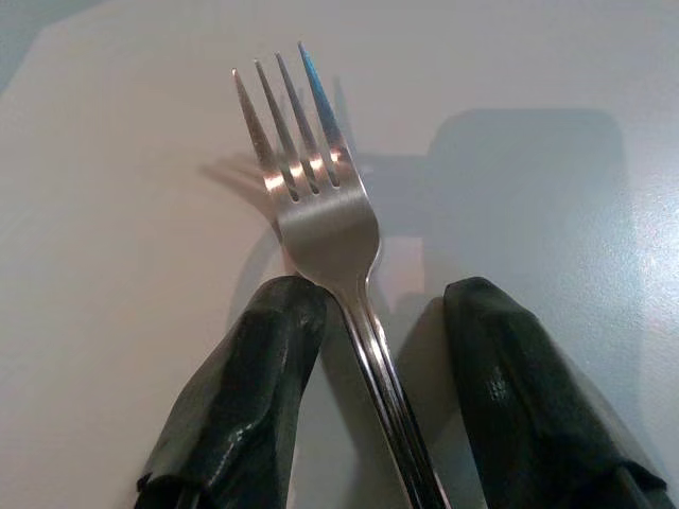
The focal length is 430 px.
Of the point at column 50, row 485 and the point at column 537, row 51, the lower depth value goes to the point at column 50, row 485.
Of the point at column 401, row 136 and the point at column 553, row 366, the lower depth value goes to the point at column 553, row 366.
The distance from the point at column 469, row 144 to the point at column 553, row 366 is 72 mm.
